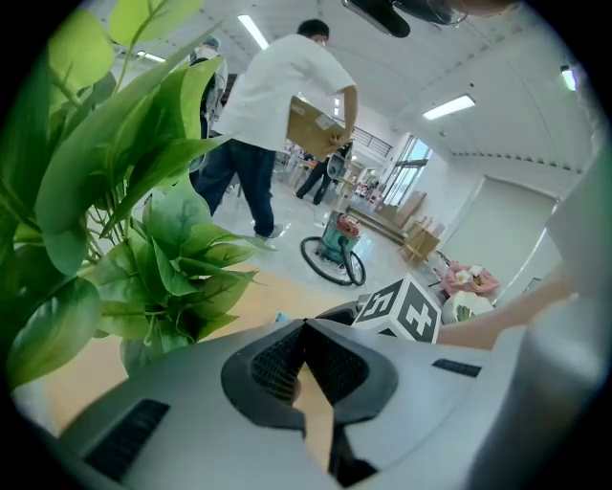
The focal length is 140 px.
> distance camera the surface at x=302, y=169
The surface at x=302, y=169 appears at a camera distance of 3.288 m.
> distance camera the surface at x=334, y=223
The surface at x=334, y=223 appears at a camera distance of 1.329 m.
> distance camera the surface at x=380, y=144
The surface at x=380, y=144 appears at a camera distance of 5.186 m.
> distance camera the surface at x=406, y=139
The surface at x=406, y=139 appears at a camera distance of 4.697 m.
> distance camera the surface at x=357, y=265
The surface at x=357, y=265 appears at a camera distance of 1.532 m.
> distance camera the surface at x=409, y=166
The surface at x=409, y=166 appears at a camera distance of 4.614 m.
